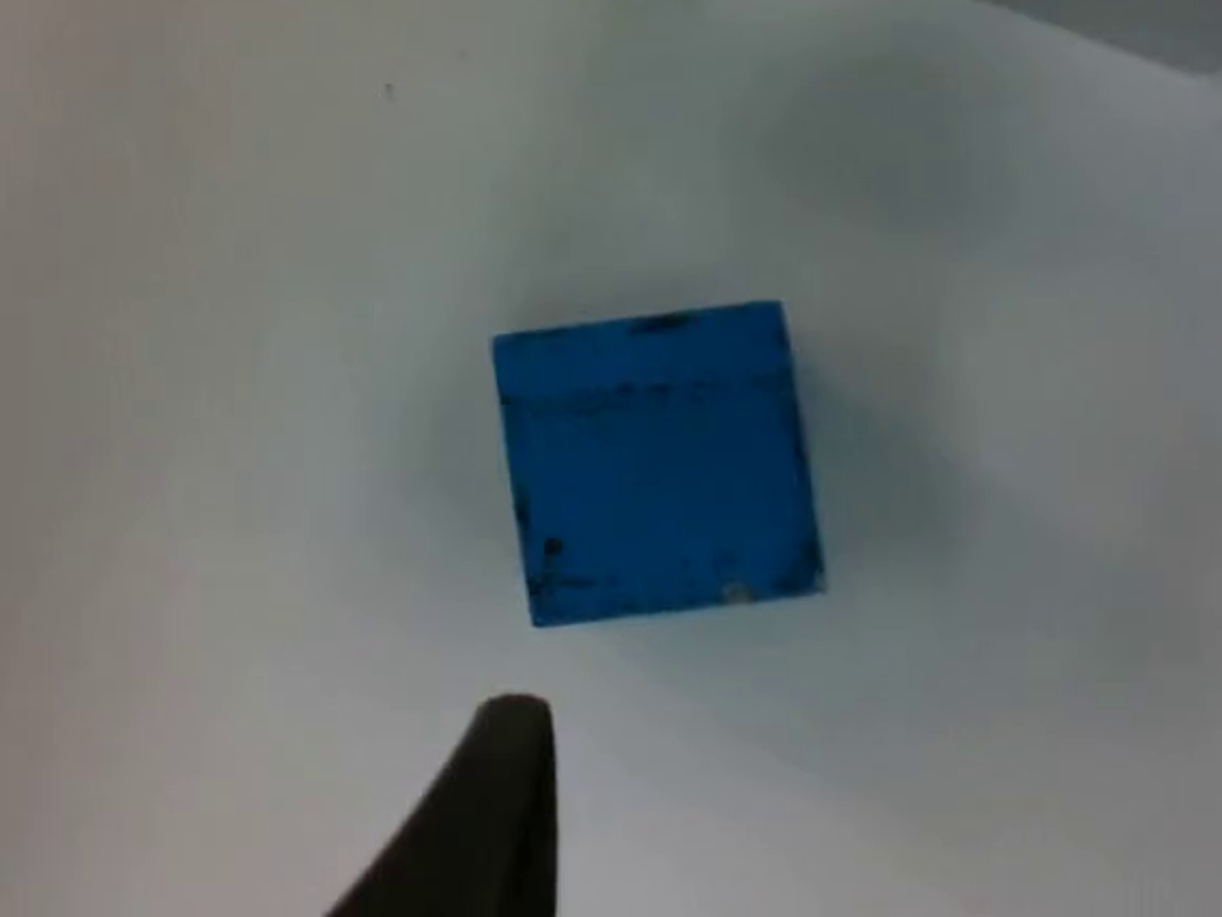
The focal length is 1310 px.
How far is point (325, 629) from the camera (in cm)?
26.0
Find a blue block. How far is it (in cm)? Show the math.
Position in the image: (663, 498)
Endpoints: (638, 318), (678, 608)
Size in the image = √((678 - 638)² + (608 - 318)²) = 293 px
Real size ≈ 4.8 cm
Depth = focal length × real size / size in the image = 1310 × 4.8 / 293 = 21.5 cm
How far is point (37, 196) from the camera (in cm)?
26.5
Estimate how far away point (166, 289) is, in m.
0.264
